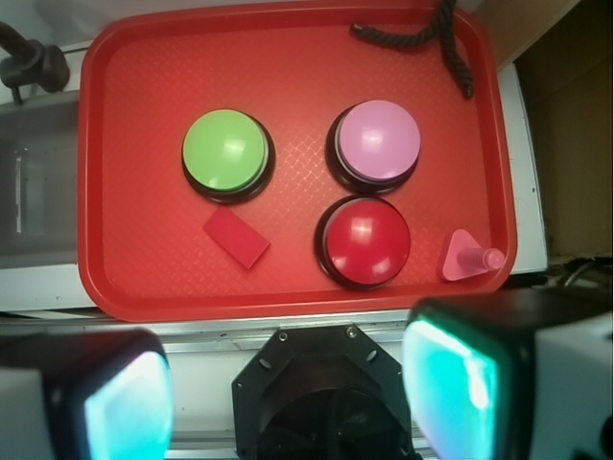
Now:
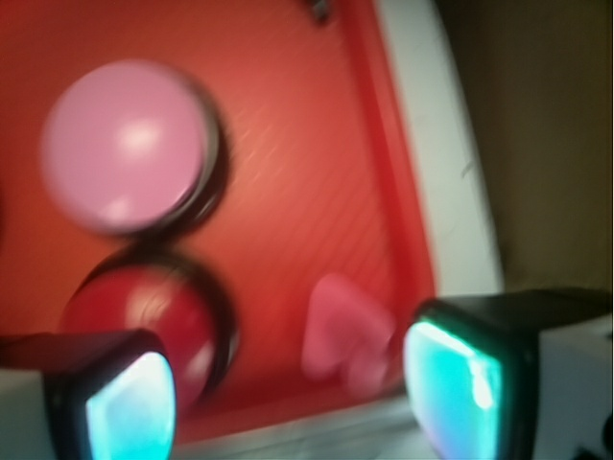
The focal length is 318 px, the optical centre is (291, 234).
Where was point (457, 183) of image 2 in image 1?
[527, 195]
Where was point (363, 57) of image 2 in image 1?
[487, 121]
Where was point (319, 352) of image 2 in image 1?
[448, 271]
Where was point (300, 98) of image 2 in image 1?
[453, 136]
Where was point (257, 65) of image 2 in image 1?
[432, 116]
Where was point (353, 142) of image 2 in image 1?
[477, 163]
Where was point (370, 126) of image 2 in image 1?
[487, 157]
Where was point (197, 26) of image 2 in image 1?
[403, 89]
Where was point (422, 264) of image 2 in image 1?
[508, 232]
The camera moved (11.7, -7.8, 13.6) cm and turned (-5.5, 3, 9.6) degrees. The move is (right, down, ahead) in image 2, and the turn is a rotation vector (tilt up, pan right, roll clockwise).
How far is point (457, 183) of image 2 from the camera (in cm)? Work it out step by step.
Same point in image 1: (527, 195)
Lens distortion: too large to triangulate
Depth by eye ≈ 17.3 cm
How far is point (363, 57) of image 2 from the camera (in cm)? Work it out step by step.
Same point in image 1: (487, 121)
Lens distortion: too large to triangulate
Depth by eye ≈ 16.0 cm
